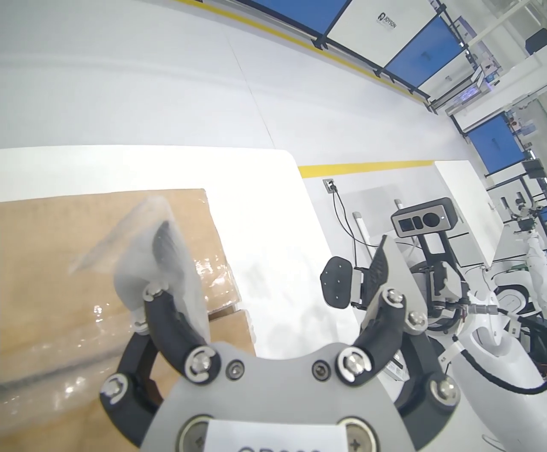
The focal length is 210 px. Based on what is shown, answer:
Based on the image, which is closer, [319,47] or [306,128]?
[306,128]

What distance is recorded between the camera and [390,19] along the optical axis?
7.328ft

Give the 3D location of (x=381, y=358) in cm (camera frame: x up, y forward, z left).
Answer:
(-4.1, 6.2, -3.2)

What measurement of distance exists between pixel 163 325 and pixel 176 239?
4.6cm

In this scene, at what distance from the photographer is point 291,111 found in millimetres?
1654

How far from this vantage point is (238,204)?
1.329ft

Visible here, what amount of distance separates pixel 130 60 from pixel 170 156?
1214 mm

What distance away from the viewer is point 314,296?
430mm

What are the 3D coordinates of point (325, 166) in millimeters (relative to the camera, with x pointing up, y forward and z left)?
(475, 1637, -372)

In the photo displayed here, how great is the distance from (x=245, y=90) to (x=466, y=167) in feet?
5.57

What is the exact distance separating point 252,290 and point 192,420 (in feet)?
1.06

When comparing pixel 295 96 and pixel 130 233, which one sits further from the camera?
pixel 295 96

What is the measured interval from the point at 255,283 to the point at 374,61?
3826 mm

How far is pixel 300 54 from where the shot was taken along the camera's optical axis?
6.773ft

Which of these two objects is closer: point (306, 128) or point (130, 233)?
point (130, 233)

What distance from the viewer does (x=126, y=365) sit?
6.9cm

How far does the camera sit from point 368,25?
2.27 metres

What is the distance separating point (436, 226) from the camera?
238mm

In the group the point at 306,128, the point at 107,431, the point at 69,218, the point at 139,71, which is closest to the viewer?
the point at 107,431

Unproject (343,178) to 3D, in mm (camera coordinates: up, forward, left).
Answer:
(399, 1707, -538)

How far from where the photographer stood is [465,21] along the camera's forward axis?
355.3 cm

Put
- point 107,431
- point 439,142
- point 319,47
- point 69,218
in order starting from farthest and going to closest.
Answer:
point 439,142 → point 319,47 → point 69,218 → point 107,431

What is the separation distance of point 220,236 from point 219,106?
1.22 metres
